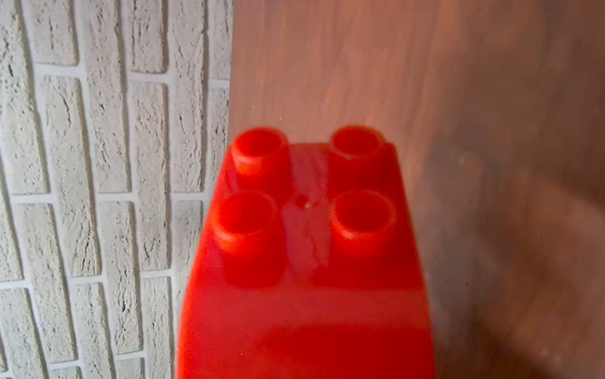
### Order the surface at (528,242) and the surface at (105,369) by distance to the camera: which is closest?
The surface at (528,242)

### what is distance of the surface at (566,331) to the camera
Around 69 mm

### How far back from the lens is the surface at (151,274)?
Around 584 mm

### Report the depth value at the surface at (141,219).
Around 548 mm

### Please report the distance between the lens and the surface at (17,165).
Around 477 mm

### Could you tell me how far apart the surface at (528,242) and the surface at (566,331) really are?
Around 17 mm

### Looking at this photo, what's the depth of the surface at (9,322)?
Around 545 mm

### Estimate the distance that separates the surface at (151,274) and the surface at (141,219).
Around 86 mm

